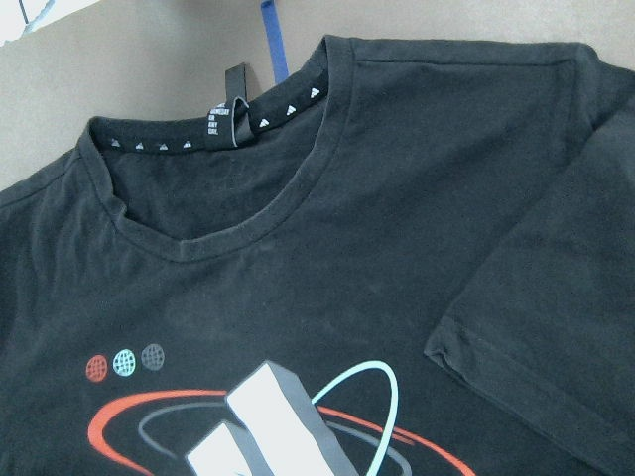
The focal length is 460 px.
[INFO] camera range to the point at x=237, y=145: 31 cm
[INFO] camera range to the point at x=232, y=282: 30 cm
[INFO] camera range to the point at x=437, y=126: 27 cm
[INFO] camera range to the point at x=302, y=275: 29 cm
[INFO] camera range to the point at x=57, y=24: 37 cm
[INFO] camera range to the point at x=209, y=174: 31 cm
